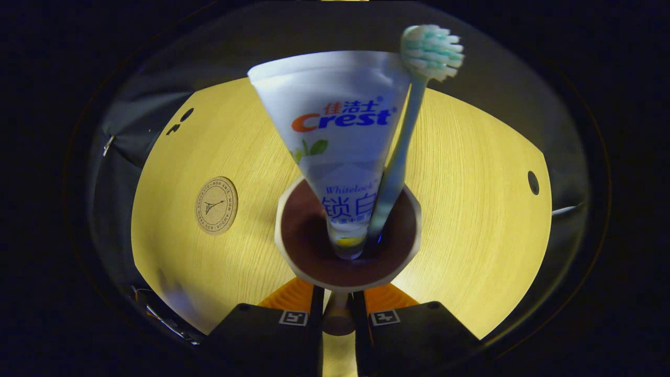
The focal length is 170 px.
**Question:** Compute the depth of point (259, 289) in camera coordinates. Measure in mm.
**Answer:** 164 mm

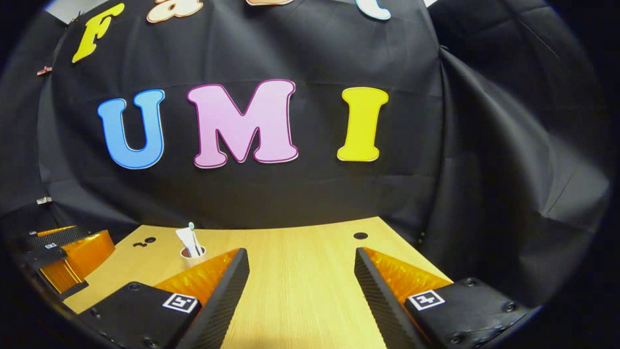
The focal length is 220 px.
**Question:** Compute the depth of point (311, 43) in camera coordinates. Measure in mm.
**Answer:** 585 mm

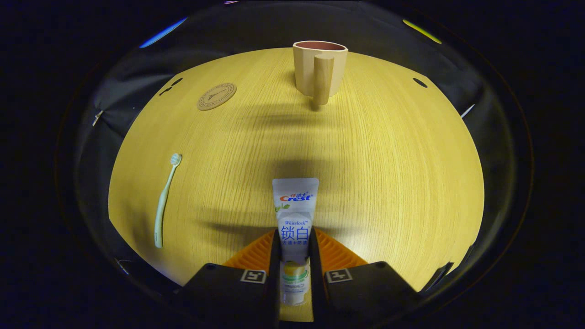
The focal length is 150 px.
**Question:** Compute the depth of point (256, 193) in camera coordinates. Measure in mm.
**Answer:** 163 mm

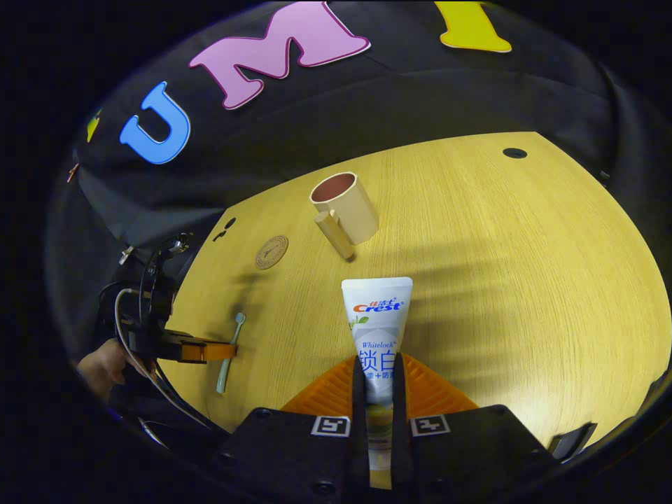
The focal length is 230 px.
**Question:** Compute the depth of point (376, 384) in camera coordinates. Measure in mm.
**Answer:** 106 mm

